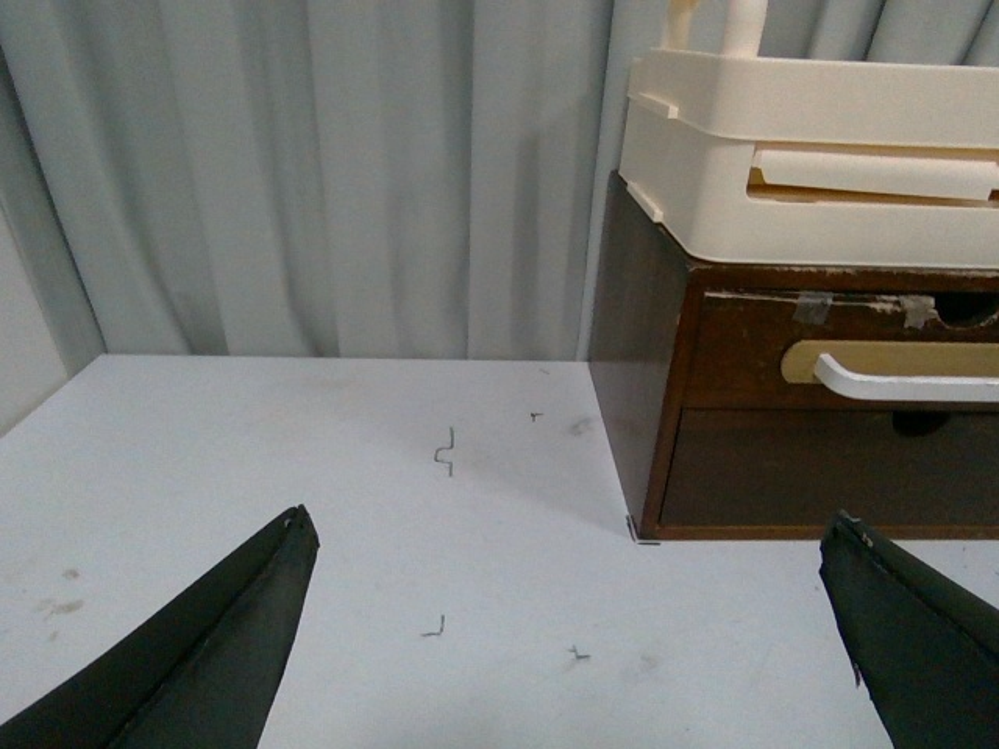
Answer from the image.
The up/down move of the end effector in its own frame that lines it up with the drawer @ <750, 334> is 4 in down.
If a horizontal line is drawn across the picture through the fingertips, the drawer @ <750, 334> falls above it.
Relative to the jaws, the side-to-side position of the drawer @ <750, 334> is 6 in right.
